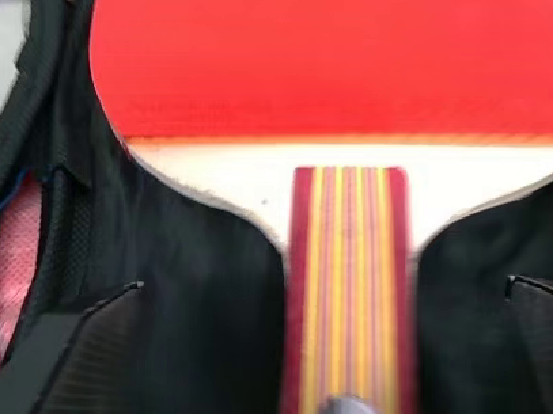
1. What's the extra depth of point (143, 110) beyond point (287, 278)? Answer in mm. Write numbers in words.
thirty-one millimetres
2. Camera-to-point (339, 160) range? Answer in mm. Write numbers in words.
one hundred thirty-two millimetres
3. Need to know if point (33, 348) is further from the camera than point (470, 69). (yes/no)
no
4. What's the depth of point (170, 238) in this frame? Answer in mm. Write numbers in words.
one hundred thirty-eight millimetres
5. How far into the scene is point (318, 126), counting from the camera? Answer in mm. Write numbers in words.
one hundred thirty-nine millimetres
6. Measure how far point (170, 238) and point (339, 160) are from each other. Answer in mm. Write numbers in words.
forty-seven millimetres
